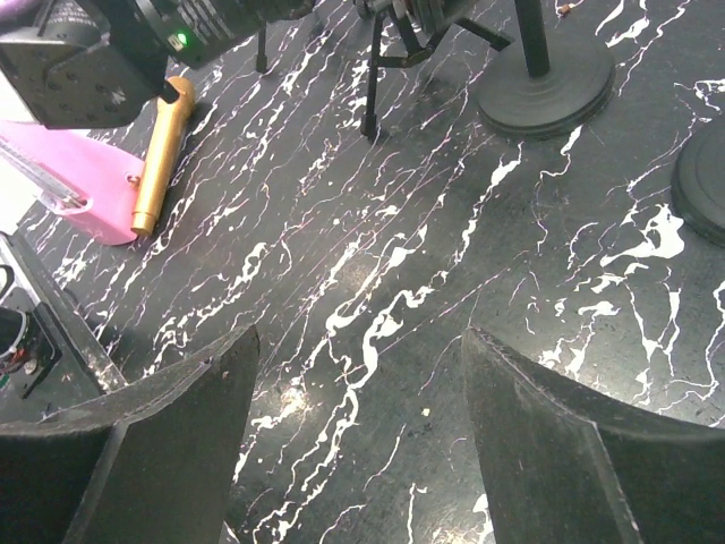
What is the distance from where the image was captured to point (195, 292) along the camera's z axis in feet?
1.548

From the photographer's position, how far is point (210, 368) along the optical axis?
10.3cm

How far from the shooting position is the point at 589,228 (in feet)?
1.024

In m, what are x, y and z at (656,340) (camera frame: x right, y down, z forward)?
(0.178, 0.039, 0.266)

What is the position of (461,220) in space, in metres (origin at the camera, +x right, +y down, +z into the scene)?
(0.080, -0.046, 0.361)

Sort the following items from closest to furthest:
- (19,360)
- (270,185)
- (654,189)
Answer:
(654,189)
(270,185)
(19,360)

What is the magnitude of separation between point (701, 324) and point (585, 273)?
0.071m

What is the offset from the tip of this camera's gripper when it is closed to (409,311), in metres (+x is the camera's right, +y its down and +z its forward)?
(0.038, 0.007, 0.200)

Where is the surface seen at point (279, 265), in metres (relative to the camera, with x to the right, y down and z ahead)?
(-0.081, -0.010, 0.432)

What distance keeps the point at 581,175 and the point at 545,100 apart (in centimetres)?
7.1

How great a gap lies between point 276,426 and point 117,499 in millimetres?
312

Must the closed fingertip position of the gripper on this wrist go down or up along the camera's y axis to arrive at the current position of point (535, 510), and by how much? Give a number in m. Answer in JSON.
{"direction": "down", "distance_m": 0.026}

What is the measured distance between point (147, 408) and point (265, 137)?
1.619 feet

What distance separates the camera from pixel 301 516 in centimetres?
32.2

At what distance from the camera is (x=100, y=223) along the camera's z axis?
53.9 centimetres

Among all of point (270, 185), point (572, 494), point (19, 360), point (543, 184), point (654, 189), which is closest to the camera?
point (572, 494)

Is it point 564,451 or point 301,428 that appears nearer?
point 564,451

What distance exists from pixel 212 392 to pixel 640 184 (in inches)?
12.68

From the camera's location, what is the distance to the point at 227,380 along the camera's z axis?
115mm

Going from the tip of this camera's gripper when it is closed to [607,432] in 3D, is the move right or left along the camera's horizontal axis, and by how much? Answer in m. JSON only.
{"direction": "right", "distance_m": 0.036}

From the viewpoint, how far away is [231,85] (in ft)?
2.007

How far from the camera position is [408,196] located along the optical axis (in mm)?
396

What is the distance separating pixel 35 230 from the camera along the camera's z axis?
70.5 centimetres

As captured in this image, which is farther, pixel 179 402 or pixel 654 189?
pixel 654 189

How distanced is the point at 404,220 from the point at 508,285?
10.9 cm

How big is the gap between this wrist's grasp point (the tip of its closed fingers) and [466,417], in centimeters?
18.1

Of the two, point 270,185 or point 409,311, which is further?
point 270,185
